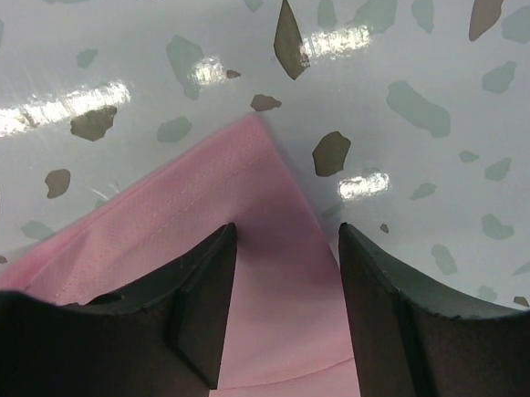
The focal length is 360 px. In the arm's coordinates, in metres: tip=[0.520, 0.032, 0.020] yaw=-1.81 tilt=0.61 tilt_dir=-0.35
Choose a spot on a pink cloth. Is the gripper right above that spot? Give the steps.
Pink cloth: pixel (286, 352)
Going straight down, the gripper lands at: (285, 229)
Gap right in the image ≈ 0.001 m
Gap up in the image ≈ -0.066 m
Image right, in the arm's axes = (cos(yaw), sin(yaw)) = (cos(-1.81), sin(-1.81)) = (-0.237, -0.972)
Image up, in the arm's axes = (-sin(yaw), cos(yaw)) = (0.972, -0.237)
Move = gap right · image right + gap up · image up = 0.001 · (-0.237, -0.972) + (-0.066) · (0.972, -0.237) = (-0.064, 0.015) m
New position = tip + move = (0.520, 0.032) + (-0.064, 0.015) = (0.456, 0.047) m
Distance to move = √((-0.064)² + 0.015²) = 0.066 m
Lined up (within 0.02 m)? 0.066 ≥ 0.02, so no
